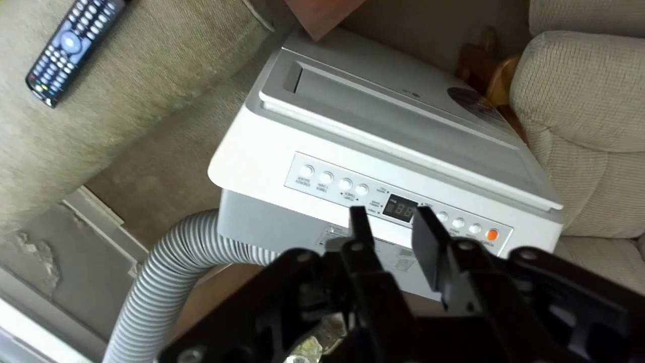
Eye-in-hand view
Estimate how far the surface at (448, 191) lies from the dark display at pixel (398, 208) in the physical scene. Use centimeters. Return JSON.
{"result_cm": 6.8}
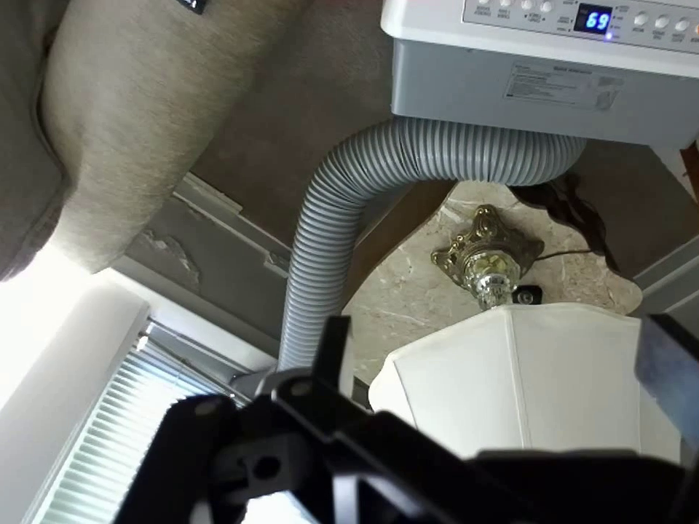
Estimate how far the portable air conditioner at pixel (568, 48) lies from the lampshade at pixel (561, 385) in the physical scene. Use centimeters. Return JSON.
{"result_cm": 41.3}
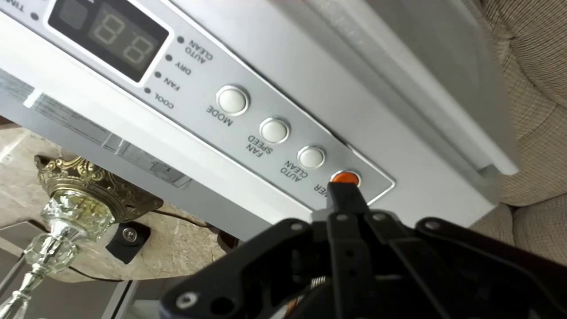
Estimate how far the control panel at pixel (197, 89) lies from the surface at (258, 28) in the physical scene. Use centimeters. Return JSON.
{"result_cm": 4.1}
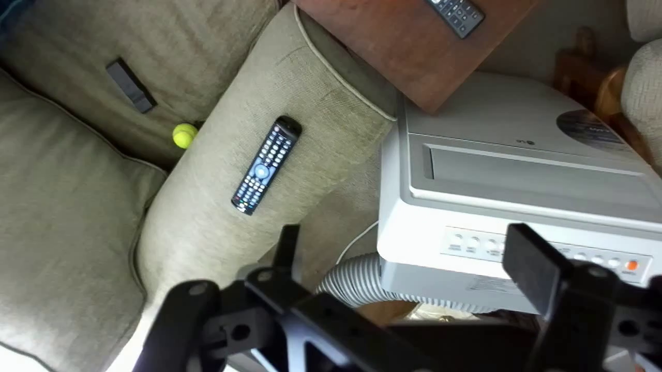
Estimate how far the remote at pixel (266, 165) lies from the surface at (523, 195) in the physical scene. Use centimeters. Return JSON.
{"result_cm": 41.5}
